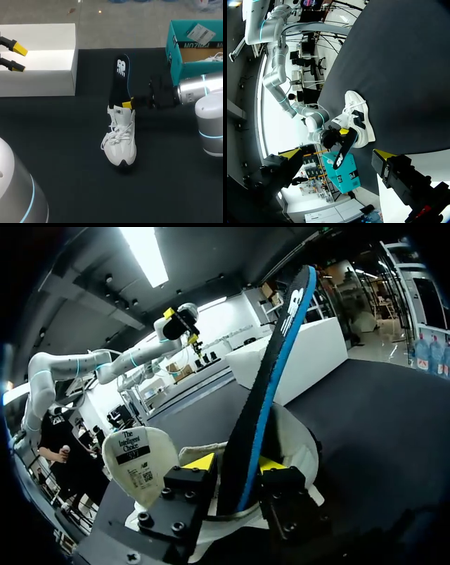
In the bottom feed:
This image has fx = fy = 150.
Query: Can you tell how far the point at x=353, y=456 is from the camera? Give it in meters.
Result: 0.14 meters.
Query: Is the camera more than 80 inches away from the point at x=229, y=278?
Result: yes
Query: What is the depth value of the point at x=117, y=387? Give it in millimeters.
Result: Maybe 1443 millimeters.
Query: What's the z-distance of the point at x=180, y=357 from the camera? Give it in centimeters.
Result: Its depth is about 424 centimeters.
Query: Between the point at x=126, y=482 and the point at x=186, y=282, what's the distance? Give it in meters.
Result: Roughly 4.87 meters.
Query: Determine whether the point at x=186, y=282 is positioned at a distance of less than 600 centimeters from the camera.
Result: yes
